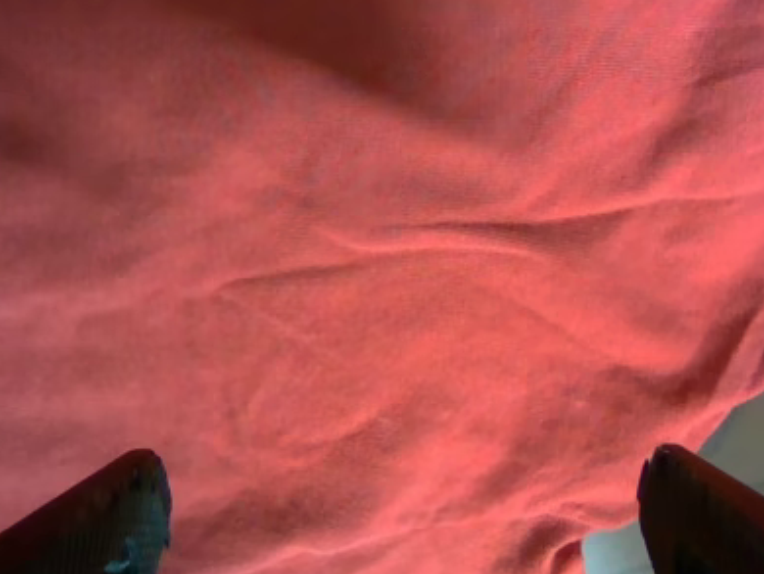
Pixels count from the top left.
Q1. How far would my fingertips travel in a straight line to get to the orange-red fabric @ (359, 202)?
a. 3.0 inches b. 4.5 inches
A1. a

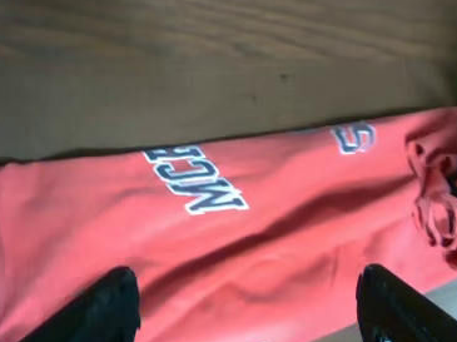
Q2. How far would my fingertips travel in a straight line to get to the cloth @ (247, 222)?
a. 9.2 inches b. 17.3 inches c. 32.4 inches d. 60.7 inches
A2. a

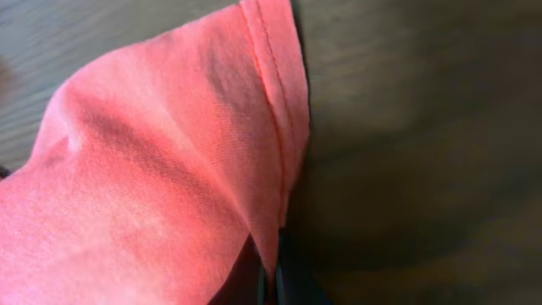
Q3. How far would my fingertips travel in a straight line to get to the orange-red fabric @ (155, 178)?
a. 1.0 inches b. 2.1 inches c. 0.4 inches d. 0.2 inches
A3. b

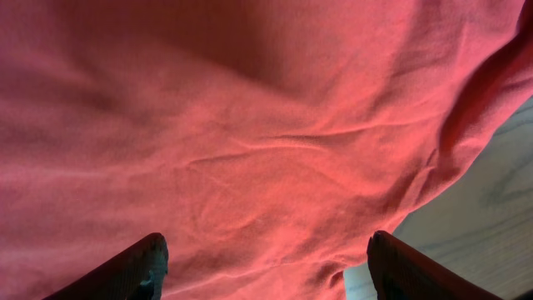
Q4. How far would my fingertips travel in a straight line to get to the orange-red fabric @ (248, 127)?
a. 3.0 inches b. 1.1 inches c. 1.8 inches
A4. a

